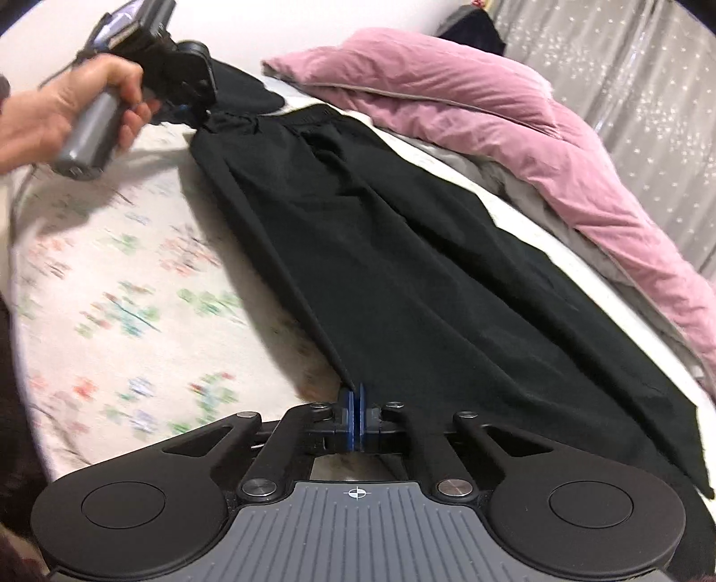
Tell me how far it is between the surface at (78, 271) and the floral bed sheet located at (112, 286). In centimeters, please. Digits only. 3.2
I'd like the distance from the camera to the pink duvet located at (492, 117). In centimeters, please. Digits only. 63.3
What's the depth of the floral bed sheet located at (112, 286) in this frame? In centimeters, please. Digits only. 16.1
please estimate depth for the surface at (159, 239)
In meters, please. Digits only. 0.206
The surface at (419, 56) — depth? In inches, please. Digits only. 25.9
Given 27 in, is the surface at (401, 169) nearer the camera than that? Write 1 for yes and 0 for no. 1
